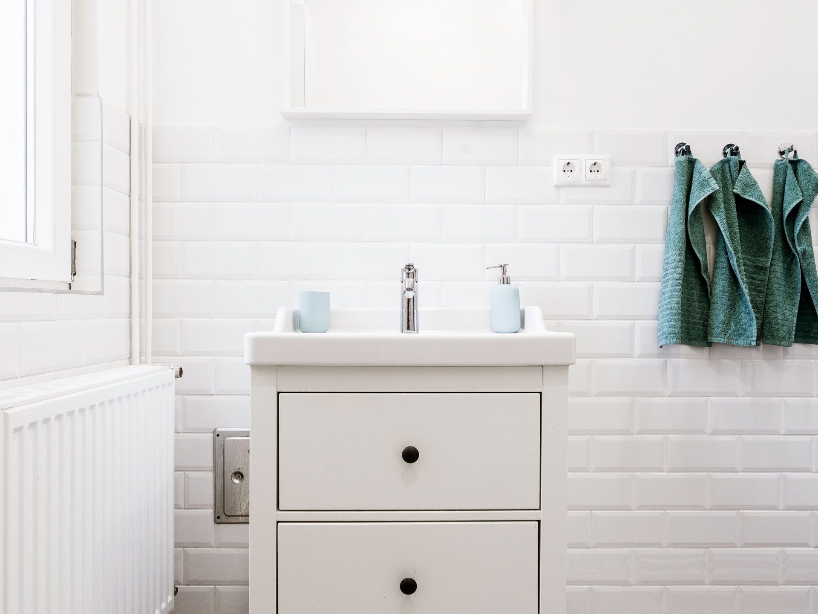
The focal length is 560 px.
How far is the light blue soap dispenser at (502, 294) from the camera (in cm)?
131.2
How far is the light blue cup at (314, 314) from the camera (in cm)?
129.9
